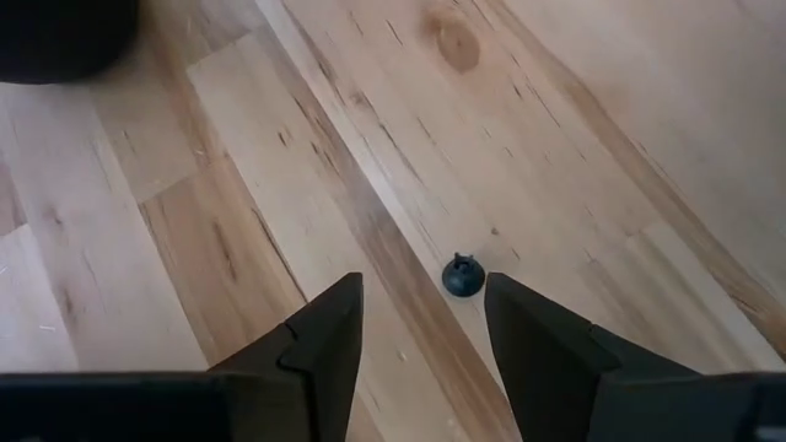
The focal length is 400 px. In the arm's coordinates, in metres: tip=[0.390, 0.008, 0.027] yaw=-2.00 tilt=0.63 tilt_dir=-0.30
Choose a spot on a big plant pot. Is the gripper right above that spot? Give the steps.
Big plant pot: at (64, 36)
Going straight down, the gripper lands at: (433, 305)
Error right in the image: about -0.140 m
Error up in the image: about 0.102 m
Image right, in the arm's axes = (cos(yaw), sin(yaw)) = (cos(-2.00), sin(-2.00)) = (-0.416, -0.909)
Image up, in the arm's axes = (-sin(yaw), cos(yaw)) = (0.909, -0.416)
Move = error right * image right + error up * image up = -0.140 * (-0.416, -0.909) + 0.102 * (0.909, -0.416) = (0.151, 0.085) m
Goal = tip + move = (0.390, 0.008) + (0.151, 0.085) = (0.541, 0.093) m
Length of the move = sqrt(0.151^2 + 0.085^2) = 0.173 m
Lined up (within 0.02 m)? 0.173 >= 0.02, so no
